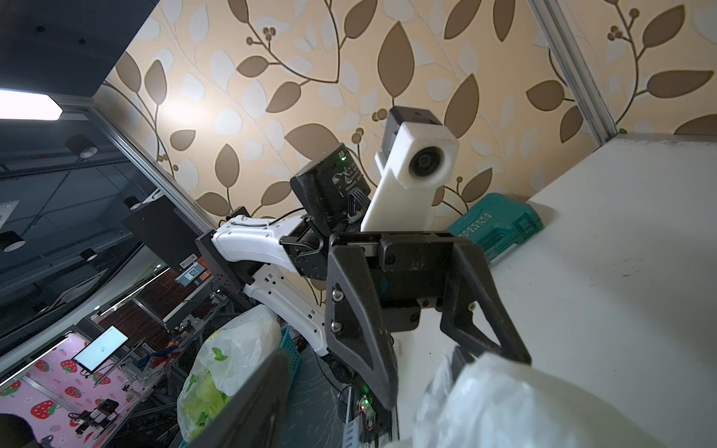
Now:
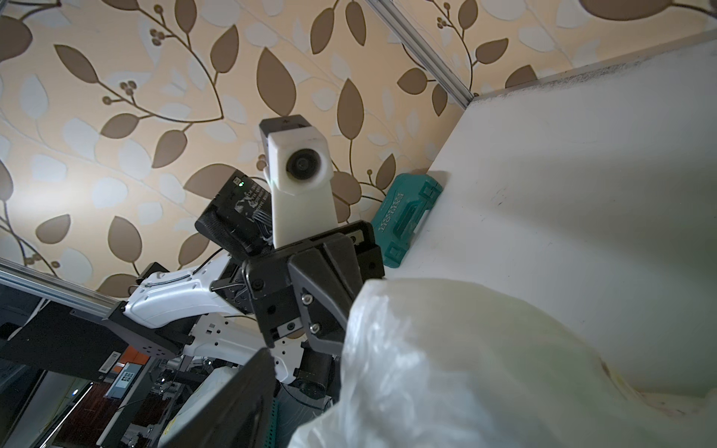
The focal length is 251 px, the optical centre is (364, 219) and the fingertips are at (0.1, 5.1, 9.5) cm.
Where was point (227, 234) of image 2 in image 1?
[318, 200]
